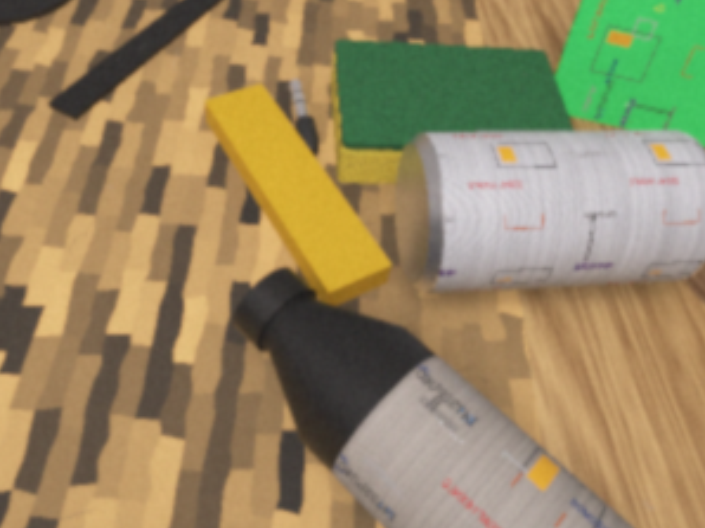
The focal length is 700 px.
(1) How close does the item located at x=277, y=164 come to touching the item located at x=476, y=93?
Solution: About 1cm.
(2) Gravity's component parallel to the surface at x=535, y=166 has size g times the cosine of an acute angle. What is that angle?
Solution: About 82 deg.
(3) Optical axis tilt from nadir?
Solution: About 35 deg.
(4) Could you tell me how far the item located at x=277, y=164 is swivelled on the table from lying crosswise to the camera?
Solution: About 59 deg.
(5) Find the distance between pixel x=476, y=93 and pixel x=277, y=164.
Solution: About 10cm.
